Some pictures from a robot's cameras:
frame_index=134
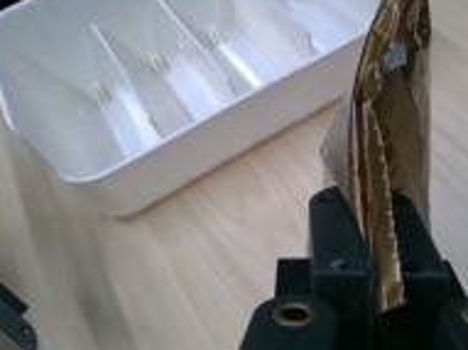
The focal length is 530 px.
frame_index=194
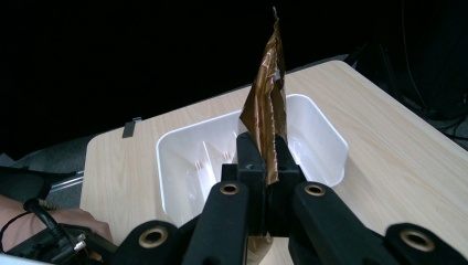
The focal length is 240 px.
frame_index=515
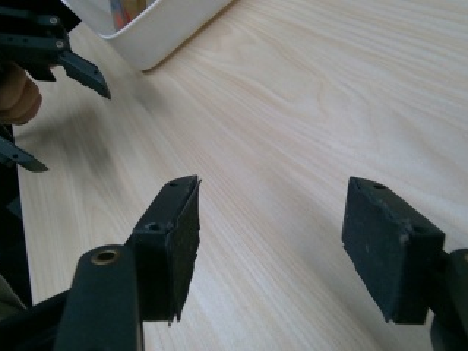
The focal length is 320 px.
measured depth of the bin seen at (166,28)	11.8 inches
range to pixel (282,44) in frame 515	10.1 inches
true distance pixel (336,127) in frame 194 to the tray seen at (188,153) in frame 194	10.6 inches
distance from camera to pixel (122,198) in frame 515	9.7 inches
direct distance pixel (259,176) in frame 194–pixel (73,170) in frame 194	60.7 inches
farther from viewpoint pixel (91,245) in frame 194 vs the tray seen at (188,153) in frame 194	the tray seen at (188,153) in frame 194
